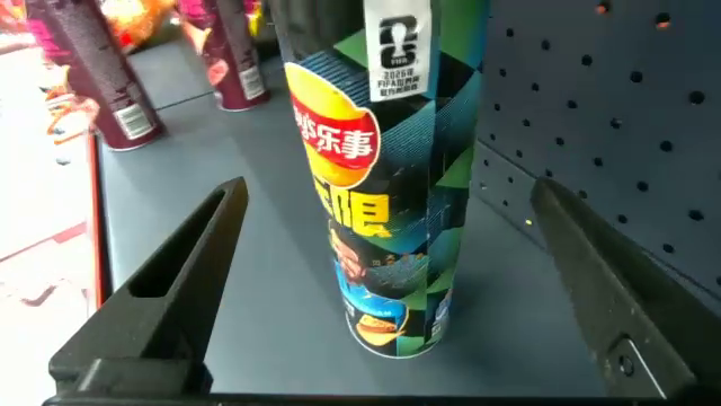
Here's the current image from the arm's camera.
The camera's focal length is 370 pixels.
### How far away from the viewer does the can @ (383,168) sit?
1: 8.7cm
2: 12.3cm
2

### How much farther from the viewer is the surface at (526,178) than the surface at (691,350)?
1: 19.2cm
2: 36.3cm
1

### how far away is the surface at (423,262) from the camera in this shot
1: 8.9cm
2: 2.7cm
3: 4.9cm
4: 16.1cm
4

### How far is the surface at (119,319) to the can @ (383,168)?
1: 3.8cm
2: 1.8cm
3: 8.2cm
4: 0.8cm
3

